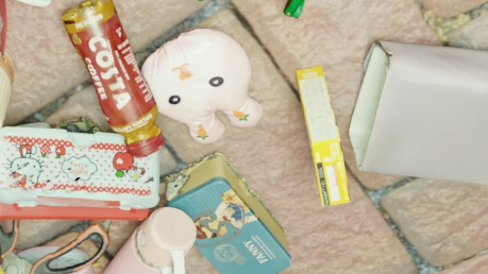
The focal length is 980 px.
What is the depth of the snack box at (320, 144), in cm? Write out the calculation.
Edges: (309, 67), (337, 204)
Physical size: about 15.2 cm
Size in the image = sqrt((337 - 309)^2 + (204 - 67)^2) = 140 px
Depth = focal length * physical size / size in the image = 980 * 15.2 / 140 = 106.4 cm
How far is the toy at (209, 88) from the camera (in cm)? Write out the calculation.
Edges: (179, 35), (222, 136)
Physical size: about 12.2 cm
Size in the image = sqrt((222 - 179)^2 + (136 - 35)^2) = 110 px
Depth = focal length * physical size / size in the image = 980 * 12.2 / 110 = 108.7 cm
